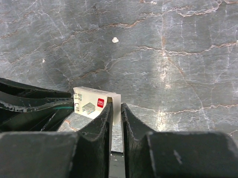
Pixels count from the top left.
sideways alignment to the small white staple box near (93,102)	left 2.4 centimeters
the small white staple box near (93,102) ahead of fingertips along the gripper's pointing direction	0.6 centimeters
